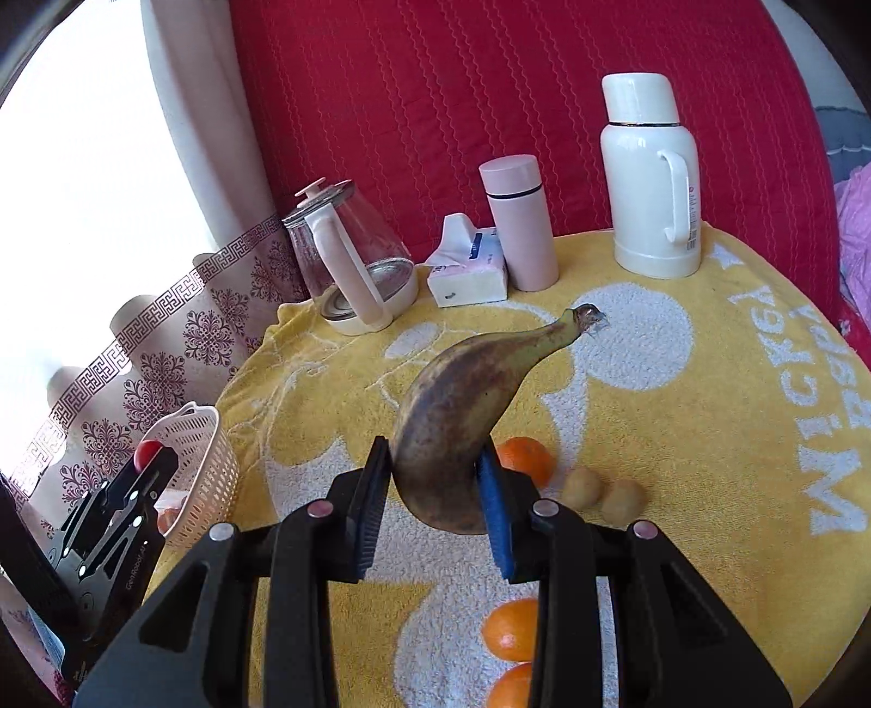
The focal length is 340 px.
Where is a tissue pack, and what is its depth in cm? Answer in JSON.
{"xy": [479, 279], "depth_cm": 37.9}
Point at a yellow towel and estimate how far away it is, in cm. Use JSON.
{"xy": [718, 391], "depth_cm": 19.3}
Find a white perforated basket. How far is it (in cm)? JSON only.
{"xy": [191, 431], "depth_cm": 30.8}
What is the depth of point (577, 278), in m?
0.373
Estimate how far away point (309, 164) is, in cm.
77.4
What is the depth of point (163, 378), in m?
0.541
